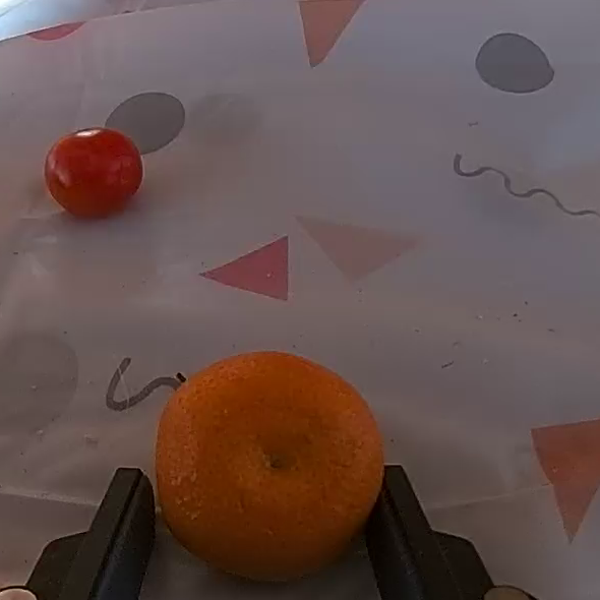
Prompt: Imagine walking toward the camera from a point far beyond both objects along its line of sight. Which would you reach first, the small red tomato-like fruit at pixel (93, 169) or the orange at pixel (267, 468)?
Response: the small red tomato-like fruit

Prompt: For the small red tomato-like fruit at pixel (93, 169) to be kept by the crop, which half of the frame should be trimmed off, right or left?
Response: right

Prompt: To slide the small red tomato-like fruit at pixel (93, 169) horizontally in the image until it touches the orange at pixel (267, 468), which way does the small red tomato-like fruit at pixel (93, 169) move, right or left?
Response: right

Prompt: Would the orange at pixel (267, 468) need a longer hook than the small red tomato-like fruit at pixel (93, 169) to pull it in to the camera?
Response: no

